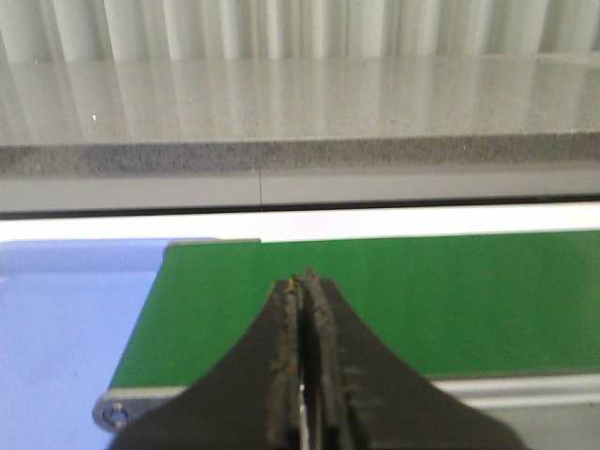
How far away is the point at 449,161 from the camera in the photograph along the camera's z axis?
0.56m

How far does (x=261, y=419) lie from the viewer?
61mm

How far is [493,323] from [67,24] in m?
1.07

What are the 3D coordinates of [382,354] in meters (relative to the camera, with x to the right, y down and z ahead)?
(0.014, 0.026, 0.080)

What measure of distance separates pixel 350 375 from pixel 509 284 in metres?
0.28

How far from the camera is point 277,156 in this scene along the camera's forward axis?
1.787 ft

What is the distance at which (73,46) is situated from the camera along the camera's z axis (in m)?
1.03

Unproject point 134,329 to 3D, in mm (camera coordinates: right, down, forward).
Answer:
(-104, 78, 289)

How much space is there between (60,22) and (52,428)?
958 mm

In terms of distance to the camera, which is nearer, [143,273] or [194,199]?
[143,273]

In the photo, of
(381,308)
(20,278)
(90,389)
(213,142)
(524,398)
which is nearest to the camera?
(524,398)

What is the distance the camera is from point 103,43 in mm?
1048

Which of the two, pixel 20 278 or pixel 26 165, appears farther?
pixel 26 165

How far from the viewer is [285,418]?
0.06m

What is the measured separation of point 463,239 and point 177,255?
22.9cm

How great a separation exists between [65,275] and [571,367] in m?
0.43

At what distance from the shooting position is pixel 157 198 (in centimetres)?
56.9

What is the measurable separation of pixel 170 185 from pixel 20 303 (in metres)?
0.21

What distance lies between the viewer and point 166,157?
1.773 ft

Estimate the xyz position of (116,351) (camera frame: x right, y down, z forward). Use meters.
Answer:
(-0.144, 0.115, 0.362)

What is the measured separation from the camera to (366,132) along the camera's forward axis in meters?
0.56

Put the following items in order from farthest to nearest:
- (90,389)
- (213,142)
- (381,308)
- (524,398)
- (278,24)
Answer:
(278,24) > (213,142) > (90,389) > (381,308) > (524,398)

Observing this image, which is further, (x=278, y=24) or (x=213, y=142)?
(x=278, y=24)
